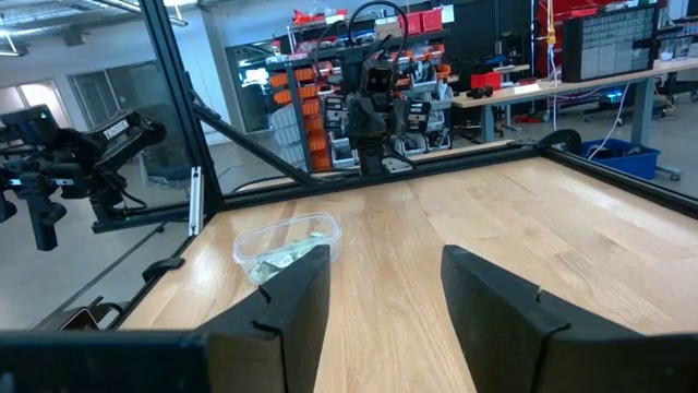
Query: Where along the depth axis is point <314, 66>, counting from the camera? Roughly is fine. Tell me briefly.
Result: Point <314, 66> sits about 2.4 m away.
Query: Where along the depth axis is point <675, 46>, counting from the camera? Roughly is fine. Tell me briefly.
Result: Point <675, 46> sits about 2.3 m away.
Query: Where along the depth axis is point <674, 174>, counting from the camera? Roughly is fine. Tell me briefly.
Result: Point <674, 174> sits about 2.3 m away.
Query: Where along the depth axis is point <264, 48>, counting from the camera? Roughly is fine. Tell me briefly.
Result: Point <264, 48> sits about 4.7 m away.
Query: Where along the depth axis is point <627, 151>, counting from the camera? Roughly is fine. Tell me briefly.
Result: Point <627, 151> sits about 2.4 m away.
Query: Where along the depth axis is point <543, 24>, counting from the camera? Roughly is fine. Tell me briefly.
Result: Point <543, 24> sits about 4.5 m away.
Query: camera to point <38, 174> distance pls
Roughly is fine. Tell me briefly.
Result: Estimated at 0.7 m.
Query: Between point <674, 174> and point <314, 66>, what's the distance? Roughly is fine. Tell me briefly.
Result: roughly 2.5 m
